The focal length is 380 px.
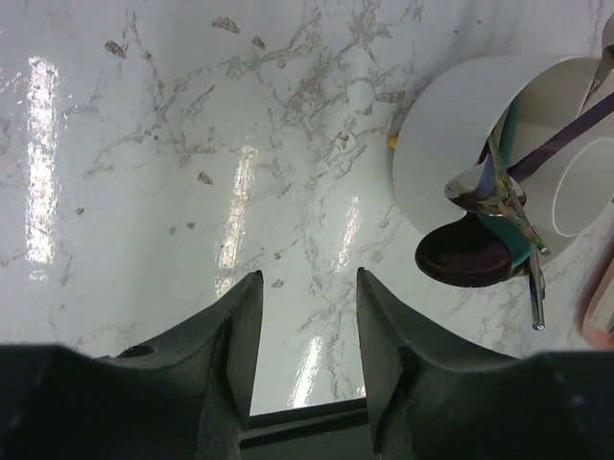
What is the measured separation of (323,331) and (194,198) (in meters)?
0.172

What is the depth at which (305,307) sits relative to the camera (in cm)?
32.3

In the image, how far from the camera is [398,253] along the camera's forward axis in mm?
345

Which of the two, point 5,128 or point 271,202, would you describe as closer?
point 5,128

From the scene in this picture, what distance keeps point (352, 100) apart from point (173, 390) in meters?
0.250

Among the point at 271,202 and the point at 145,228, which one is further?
the point at 271,202

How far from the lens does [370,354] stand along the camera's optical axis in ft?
0.371

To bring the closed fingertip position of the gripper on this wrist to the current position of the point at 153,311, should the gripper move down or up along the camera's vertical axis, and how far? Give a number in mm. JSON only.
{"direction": "down", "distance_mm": 38}

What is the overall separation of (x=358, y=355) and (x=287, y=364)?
0.078 m

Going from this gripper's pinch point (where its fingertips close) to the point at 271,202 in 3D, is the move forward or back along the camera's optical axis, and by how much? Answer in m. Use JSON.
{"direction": "forward", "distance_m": 0.123}

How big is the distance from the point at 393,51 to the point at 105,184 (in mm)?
212

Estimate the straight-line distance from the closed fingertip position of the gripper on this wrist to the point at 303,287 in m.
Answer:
0.166

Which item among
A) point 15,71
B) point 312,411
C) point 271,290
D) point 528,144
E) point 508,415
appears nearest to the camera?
point 508,415

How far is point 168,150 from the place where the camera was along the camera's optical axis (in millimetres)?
229

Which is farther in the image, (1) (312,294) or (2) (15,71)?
(1) (312,294)

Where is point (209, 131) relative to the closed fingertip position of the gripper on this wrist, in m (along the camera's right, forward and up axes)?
(-0.063, 0.086, 0.081)

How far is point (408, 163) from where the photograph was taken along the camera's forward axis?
26.4 cm

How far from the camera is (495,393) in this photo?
0.045m

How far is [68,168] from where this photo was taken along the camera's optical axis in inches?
8.27

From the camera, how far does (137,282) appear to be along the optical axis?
0.252 m

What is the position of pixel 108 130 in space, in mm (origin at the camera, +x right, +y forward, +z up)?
(-115, 211, 57)

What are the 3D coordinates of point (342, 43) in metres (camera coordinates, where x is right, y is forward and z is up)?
(0.020, 0.249, 0.125)

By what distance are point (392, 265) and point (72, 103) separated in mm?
271

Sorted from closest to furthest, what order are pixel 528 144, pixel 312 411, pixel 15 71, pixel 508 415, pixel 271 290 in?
pixel 508 415, pixel 15 71, pixel 528 144, pixel 271 290, pixel 312 411

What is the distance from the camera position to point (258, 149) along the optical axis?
9.95 inches

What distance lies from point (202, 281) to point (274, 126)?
4.78 inches

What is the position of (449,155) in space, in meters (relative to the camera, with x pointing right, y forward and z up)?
(0.082, 0.226, 0.046)
